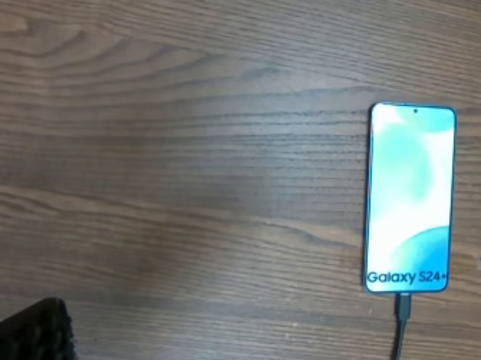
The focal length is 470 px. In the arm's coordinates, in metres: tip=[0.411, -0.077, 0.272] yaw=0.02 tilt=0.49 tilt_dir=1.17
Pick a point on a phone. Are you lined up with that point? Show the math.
Phone: at (414, 129)
Spot straight below the gripper: (220, 198)
Offset right in the image ~ 0.157 m
Offset up in the image ~ 0.057 m
Image right, in the arm's axes = (cos(yaw), sin(yaw)) = (cos(0.02), sin(0.02)) = (1.000, 0.020)
Image up, in the arm's axes = (-sin(yaw), cos(yaw)) = (-0.020, 1.000)
Move = offset right * image right + offset up * image up = 0.157 * (1.000, 0.020) + 0.057 * (-0.020, 1.000) = (0.156, 0.060) m
Target = tip + move = (0.411, -0.077) + (0.156, 0.060) = (0.567, -0.017) m
Distance to move = sqrt(0.156**2 + 0.060**2) = 0.167 m
Lined up (within 0.02 m)? 0.167 >= 0.02, so no
